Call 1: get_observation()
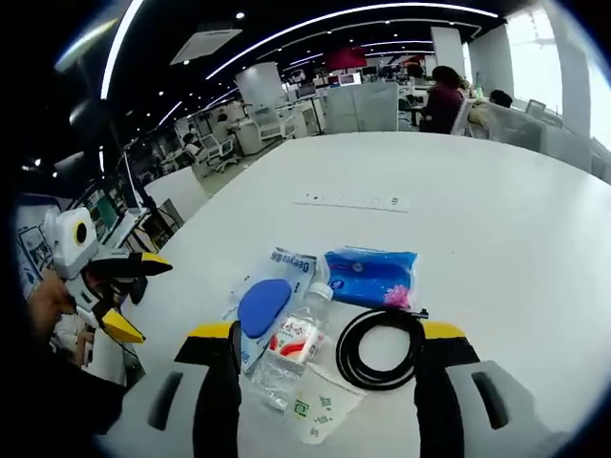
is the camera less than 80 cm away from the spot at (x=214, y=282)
yes

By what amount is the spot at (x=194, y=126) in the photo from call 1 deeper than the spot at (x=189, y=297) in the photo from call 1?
377.3 cm

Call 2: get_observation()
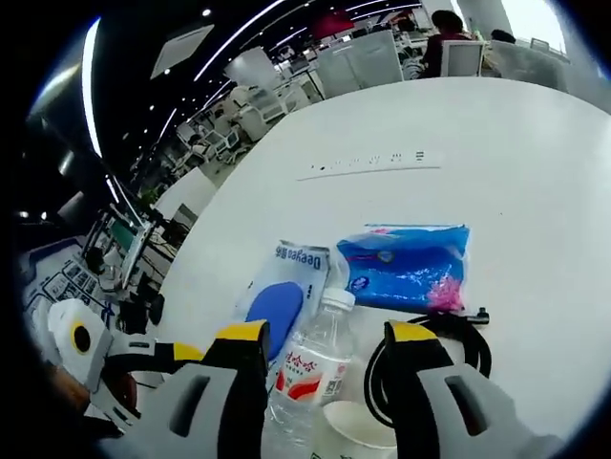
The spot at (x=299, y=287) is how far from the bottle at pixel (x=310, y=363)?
12.0 cm

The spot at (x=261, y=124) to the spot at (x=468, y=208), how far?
390.8 cm

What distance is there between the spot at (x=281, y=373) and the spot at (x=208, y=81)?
642.1 cm

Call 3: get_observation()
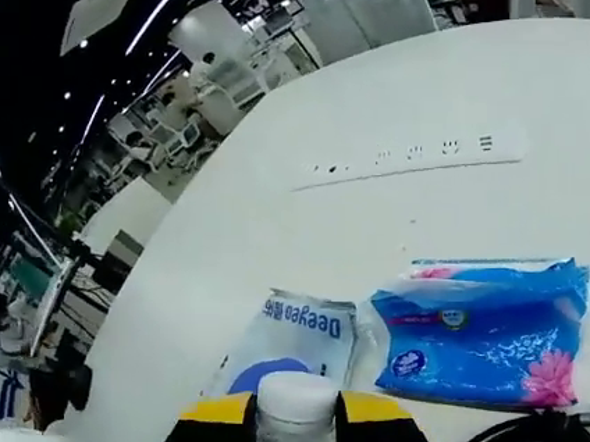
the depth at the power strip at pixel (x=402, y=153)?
34.4 cm

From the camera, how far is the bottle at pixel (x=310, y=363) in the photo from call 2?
14.8 cm

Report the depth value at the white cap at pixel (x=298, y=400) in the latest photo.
9.3 cm

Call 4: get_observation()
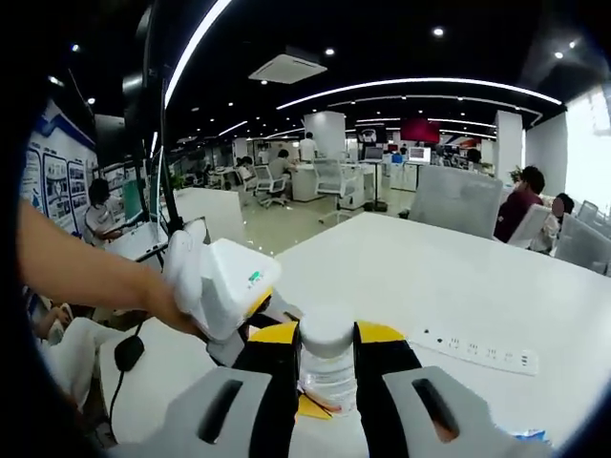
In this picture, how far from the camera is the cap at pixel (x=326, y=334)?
9.9 cm

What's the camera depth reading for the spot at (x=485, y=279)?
42.9 cm

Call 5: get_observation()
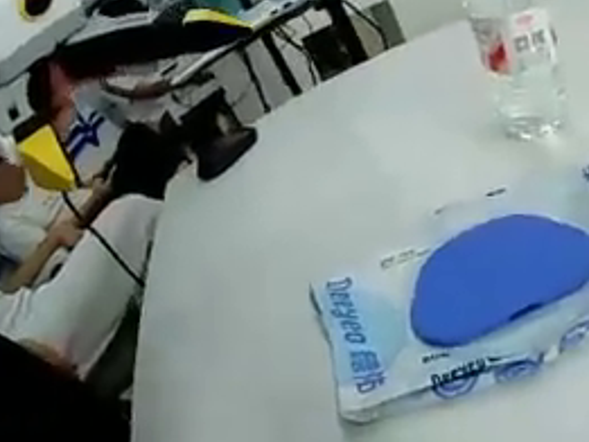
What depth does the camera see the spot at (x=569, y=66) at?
44.0 cm

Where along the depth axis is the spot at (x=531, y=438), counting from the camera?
18.1 cm

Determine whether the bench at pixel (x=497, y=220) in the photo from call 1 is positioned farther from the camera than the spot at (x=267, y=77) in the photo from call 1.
no

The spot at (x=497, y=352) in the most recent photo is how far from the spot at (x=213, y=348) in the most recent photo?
22.5 cm

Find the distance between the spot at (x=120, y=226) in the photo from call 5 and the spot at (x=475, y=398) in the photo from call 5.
105.8 cm

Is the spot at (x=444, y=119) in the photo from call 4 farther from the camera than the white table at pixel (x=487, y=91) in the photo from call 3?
yes

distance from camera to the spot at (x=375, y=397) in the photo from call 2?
14.3 cm

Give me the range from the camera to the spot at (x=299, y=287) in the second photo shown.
25.9 cm

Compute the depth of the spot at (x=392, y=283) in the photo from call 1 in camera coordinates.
26.8 cm

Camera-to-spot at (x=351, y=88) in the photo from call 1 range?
89.5 cm

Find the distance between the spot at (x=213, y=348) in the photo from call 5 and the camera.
36.6 cm

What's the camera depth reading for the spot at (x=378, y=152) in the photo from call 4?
334.9 cm

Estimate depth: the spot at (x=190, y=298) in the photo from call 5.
44.5 cm

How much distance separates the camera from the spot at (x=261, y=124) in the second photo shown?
328.5 cm

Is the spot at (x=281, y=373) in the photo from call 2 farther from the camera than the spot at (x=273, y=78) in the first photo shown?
no

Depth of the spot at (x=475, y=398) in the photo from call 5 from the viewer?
21.4 cm

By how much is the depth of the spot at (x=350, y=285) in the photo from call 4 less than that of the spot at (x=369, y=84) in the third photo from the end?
8.8 cm

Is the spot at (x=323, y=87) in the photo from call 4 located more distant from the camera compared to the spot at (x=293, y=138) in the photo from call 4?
no

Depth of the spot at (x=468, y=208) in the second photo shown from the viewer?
21.8 cm

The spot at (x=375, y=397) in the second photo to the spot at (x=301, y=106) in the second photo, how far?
347.9 cm

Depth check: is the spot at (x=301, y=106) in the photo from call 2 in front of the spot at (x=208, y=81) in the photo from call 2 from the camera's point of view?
yes

